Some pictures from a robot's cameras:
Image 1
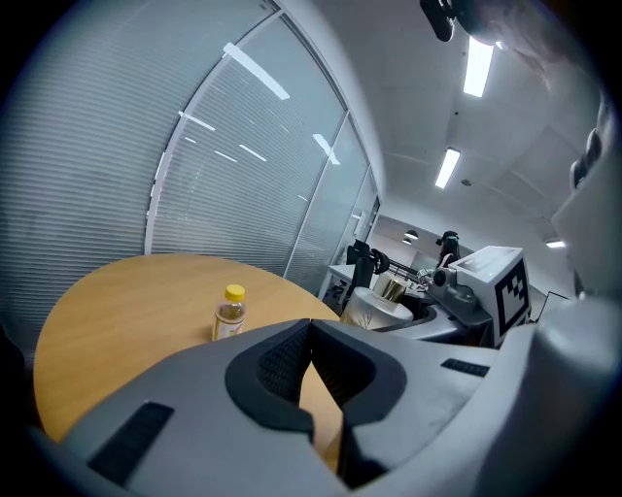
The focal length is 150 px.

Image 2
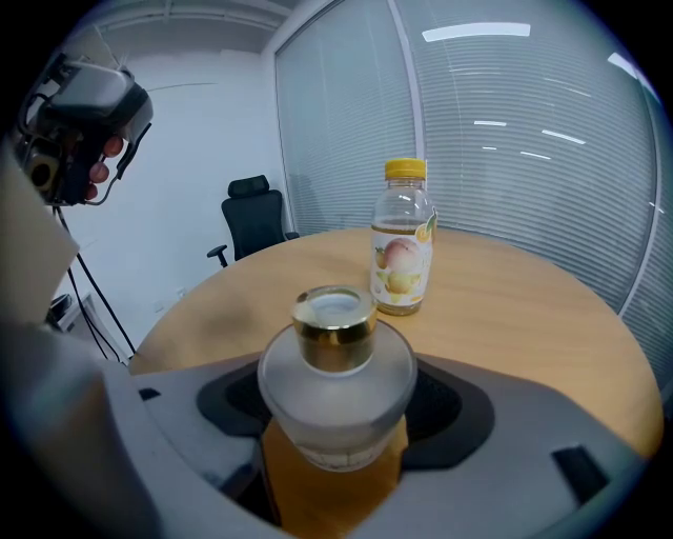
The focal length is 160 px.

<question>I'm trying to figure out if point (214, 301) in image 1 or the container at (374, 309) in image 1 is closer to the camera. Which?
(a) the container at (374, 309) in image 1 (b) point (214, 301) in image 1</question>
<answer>a</answer>
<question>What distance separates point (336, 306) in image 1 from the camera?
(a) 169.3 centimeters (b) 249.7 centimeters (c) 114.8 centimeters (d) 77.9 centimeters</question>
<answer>b</answer>
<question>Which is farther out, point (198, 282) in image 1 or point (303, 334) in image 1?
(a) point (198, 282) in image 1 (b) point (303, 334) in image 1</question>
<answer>a</answer>
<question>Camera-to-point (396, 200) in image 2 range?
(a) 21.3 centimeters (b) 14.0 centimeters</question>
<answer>b</answer>
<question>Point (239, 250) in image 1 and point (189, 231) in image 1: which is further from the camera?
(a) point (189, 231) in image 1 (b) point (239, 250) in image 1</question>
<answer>b</answer>
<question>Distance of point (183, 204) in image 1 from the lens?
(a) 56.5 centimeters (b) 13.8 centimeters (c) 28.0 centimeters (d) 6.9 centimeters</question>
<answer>a</answer>
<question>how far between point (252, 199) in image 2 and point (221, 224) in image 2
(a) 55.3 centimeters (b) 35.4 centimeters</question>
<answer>b</answer>
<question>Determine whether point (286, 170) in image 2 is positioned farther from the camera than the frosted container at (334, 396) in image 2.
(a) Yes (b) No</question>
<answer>a</answer>
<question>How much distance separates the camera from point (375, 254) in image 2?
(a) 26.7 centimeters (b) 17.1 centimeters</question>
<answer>b</answer>
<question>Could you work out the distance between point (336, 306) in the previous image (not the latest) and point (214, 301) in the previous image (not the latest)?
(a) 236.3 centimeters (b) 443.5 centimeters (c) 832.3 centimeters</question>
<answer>a</answer>
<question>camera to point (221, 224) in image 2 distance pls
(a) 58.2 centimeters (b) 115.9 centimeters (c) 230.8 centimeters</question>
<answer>b</answer>
